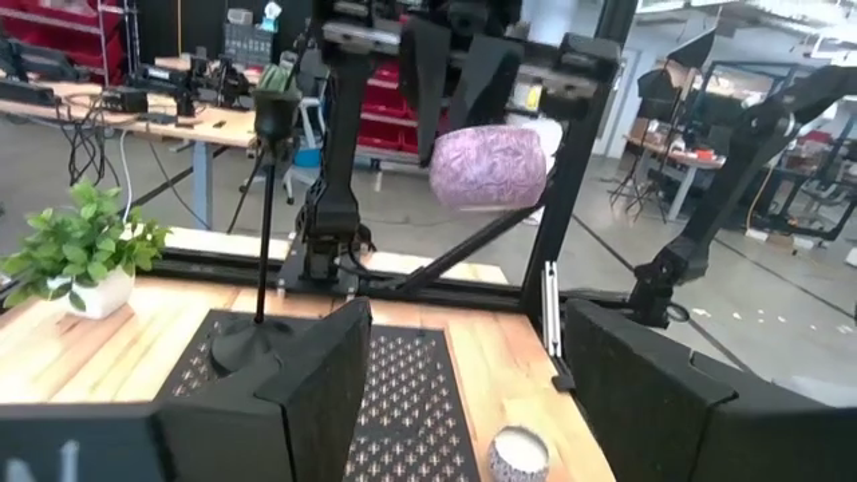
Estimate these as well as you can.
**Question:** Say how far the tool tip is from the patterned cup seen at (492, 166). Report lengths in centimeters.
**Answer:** 11.8

